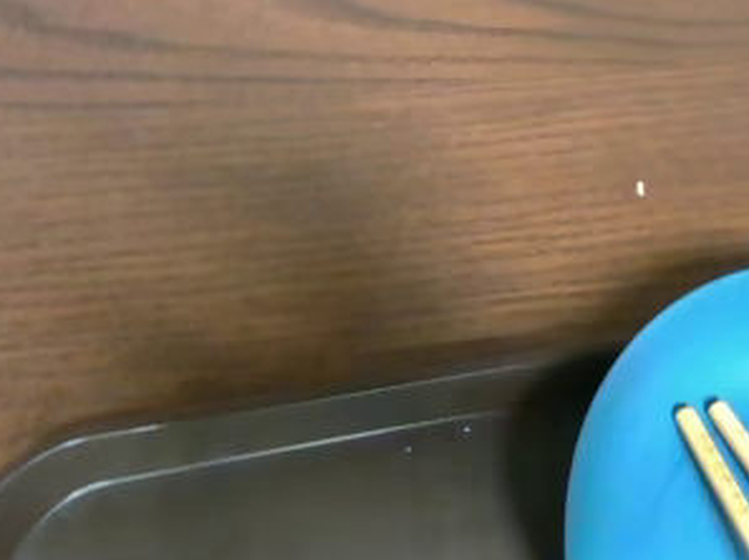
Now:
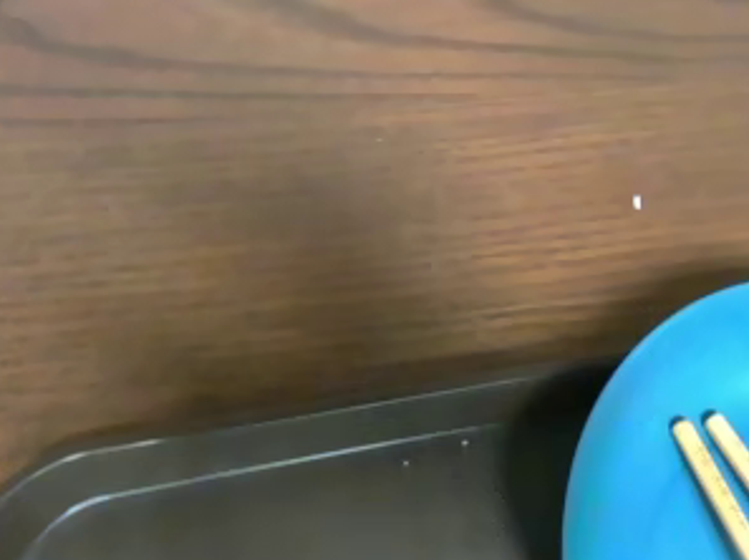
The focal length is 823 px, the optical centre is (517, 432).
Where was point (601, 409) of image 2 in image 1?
[604, 396]
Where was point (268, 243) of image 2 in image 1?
[269, 228]
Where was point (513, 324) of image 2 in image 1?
[515, 310]
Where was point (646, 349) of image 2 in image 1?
[649, 335]
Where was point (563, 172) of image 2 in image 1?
[566, 158]
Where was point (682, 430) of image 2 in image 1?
[685, 416]
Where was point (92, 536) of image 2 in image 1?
[92, 521]
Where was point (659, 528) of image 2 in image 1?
[661, 515]
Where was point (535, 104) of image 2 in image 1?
[538, 89]
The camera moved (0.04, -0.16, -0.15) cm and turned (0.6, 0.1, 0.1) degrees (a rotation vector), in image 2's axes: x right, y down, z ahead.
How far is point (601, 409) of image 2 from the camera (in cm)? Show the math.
Same point in image 1: (604, 396)
Lens distortion: small
Without the rotation = (604, 396) rotated by (-0.6, -0.1, -0.1) degrees = (602, 404)
Disparity in y = 404 - 409 = -5 px, too small to triangulate
Depth ≈ 25.5 cm
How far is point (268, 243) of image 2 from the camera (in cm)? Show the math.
Same point in image 1: (269, 228)
Lens distortion: small
Without the rotation = (269, 228) rotated by (-0.6, -0.1, -0.1) degrees = (268, 237)
Disparity in y = 237 - 243 = -6 px, too small to triangulate
Depth ≈ 30.4 cm
